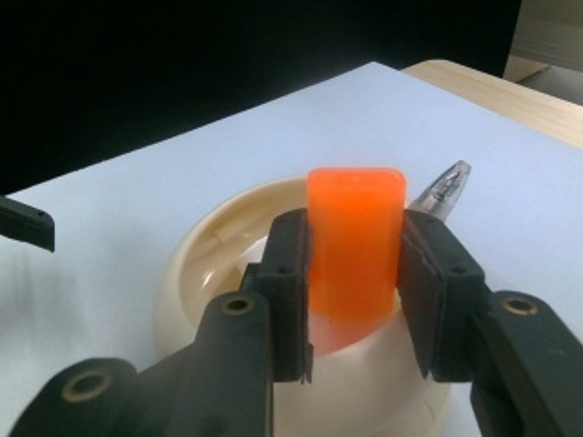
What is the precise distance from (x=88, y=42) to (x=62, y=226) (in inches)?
16.37

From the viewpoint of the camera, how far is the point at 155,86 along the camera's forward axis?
69.6 centimetres

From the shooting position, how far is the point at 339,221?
0.091 m

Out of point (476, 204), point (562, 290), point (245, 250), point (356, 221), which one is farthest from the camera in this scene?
point (476, 204)

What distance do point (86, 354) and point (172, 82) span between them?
0.575 m

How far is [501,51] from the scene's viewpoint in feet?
3.547

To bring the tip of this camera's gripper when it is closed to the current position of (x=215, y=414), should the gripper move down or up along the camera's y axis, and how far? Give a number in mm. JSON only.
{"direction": "down", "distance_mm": 17}

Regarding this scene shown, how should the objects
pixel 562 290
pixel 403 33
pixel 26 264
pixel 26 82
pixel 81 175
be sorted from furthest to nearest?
pixel 403 33
pixel 26 82
pixel 81 175
pixel 26 264
pixel 562 290

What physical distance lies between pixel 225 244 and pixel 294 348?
9.2 cm

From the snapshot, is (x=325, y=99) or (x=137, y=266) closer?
(x=137, y=266)

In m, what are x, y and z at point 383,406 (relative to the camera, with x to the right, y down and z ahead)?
(0.023, 0.048, 0.099)

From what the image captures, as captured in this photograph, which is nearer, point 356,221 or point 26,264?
point 356,221

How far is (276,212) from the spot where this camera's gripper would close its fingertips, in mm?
59

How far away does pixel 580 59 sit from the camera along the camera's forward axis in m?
1.229

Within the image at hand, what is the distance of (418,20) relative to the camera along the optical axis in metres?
0.890

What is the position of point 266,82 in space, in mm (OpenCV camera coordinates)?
(-47, -269, 788)

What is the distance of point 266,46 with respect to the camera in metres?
0.749

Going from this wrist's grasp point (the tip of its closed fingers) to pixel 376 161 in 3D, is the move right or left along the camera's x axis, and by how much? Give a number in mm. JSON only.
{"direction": "right", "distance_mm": 54}

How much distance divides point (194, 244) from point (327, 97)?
33.1 centimetres

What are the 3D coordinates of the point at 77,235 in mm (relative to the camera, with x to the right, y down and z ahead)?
(-168, 14, 322)

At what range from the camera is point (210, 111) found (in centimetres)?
76.5

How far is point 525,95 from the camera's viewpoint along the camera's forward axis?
40.4cm

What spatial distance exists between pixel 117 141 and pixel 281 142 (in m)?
0.455

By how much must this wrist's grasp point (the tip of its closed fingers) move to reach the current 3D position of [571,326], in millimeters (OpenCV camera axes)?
(124, 48, 77)

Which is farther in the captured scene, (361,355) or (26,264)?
(26,264)

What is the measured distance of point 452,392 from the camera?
177 mm

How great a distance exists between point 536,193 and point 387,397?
22.8 centimetres
